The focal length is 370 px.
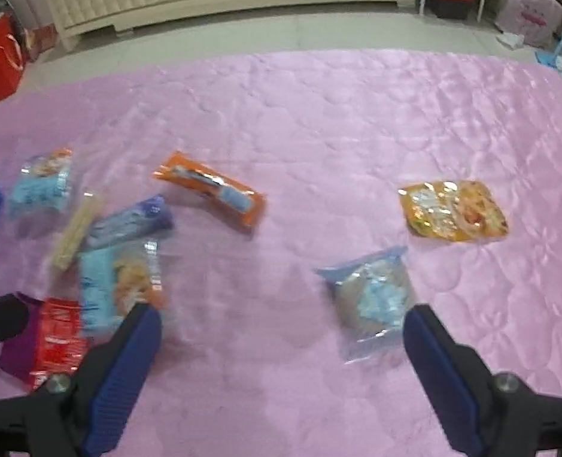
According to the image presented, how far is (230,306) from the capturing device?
266 mm

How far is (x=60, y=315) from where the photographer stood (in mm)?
260

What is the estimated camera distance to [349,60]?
0.424 meters

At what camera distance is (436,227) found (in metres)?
0.278

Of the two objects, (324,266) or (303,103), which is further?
(303,103)

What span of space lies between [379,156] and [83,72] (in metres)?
1.507

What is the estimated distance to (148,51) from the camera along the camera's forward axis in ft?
4.380

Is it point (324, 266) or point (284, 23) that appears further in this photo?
point (284, 23)

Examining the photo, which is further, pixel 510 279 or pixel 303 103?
pixel 303 103

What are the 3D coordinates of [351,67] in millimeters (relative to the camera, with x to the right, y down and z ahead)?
(87, -196, 415)

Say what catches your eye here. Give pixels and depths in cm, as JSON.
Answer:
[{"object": "orange-yellow pouch", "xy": [453, 210], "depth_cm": 28.4}, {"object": "small blue wrapped cake", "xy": [370, 296], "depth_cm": 23.9}]

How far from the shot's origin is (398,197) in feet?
0.996

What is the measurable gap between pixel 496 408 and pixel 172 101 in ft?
1.424

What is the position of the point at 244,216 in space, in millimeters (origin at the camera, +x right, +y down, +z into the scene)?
(-29, -9, 293)

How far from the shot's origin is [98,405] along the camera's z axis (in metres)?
0.068

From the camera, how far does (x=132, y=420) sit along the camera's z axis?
0.725ft

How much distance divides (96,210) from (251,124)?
0.179 metres

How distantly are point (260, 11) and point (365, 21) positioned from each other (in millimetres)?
473
